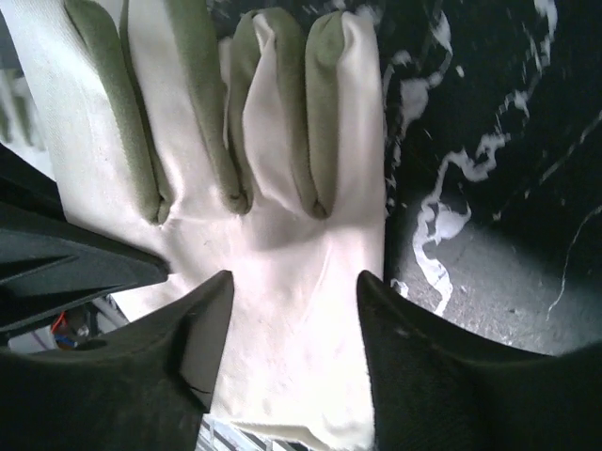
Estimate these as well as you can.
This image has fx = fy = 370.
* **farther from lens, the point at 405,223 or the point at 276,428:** The point at 276,428.
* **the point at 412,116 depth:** 17.8cm.
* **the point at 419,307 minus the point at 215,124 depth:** -3.5cm.
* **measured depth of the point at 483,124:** 16.1cm.
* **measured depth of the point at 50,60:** 11.9cm.
